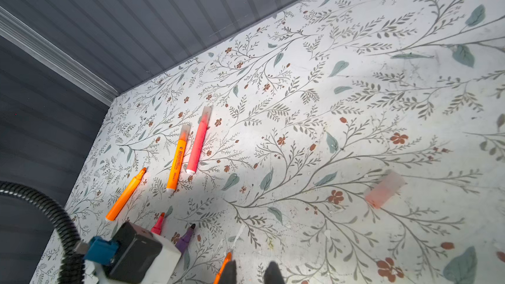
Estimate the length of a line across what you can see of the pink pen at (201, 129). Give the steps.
Real span ≈ 13.3 cm
Opposite edges: (190, 174), (207, 106)
Apparent span = √((207 - 190)² + (174 - 106)²) = 70 px
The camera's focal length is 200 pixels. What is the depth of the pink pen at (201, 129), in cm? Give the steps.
Distance = focal length · real span / apparent span = 200 · 13.3 / 70 = 38.0 cm
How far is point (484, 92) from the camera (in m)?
0.194
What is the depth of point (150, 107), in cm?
53.4
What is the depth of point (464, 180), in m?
0.176
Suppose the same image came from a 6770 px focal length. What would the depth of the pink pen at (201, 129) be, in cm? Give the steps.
Distance = focal length · real span / apparent span = 6770 · 13.3 / 70 = 1286.3 cm
